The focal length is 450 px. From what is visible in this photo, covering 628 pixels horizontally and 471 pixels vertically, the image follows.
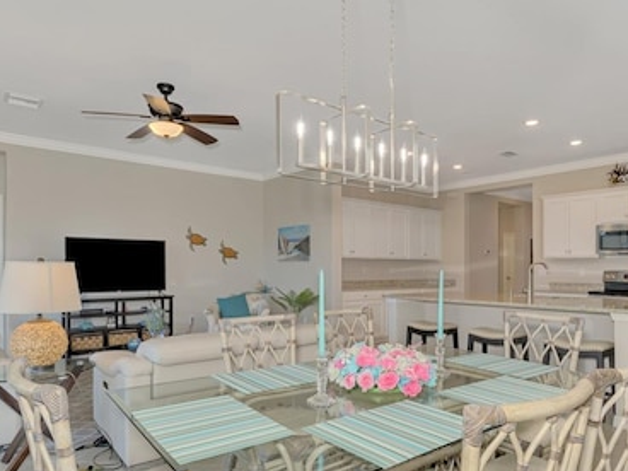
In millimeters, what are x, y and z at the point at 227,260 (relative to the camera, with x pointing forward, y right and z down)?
(6924, -1295, 399)

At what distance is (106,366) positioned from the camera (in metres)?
2.84

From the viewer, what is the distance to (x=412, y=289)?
759 cm

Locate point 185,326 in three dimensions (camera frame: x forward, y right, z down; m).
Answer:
(6.47, -1.83, 1.32)

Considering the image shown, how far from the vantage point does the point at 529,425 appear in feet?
6.06

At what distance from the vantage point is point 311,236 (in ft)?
21.5

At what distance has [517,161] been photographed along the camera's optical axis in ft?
20.0

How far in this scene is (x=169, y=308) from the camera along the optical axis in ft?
20.2

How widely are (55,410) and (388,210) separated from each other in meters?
6.42

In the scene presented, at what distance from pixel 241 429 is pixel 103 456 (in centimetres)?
191

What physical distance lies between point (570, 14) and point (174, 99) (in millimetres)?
3017

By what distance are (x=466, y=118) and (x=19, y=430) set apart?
433cm

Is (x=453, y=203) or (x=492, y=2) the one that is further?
(x=453, y=203)

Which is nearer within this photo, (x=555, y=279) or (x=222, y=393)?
(x=222, y=393)

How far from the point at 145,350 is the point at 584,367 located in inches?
129

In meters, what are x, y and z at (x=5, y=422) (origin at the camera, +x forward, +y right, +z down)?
(2.89, -1.96, 1.20)

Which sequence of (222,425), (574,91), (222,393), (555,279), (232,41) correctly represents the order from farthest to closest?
(555,279) → (574,91) → (232,41) → (222,393) → (222,425)

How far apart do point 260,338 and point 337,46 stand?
194 cm

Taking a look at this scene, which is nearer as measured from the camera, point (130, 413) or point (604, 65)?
point (130, 413)

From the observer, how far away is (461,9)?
2.60 m

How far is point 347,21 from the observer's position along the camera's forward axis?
108 inches

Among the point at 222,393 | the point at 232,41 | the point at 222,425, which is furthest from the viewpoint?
the point at 232,41

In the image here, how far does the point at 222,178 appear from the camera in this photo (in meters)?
6.95
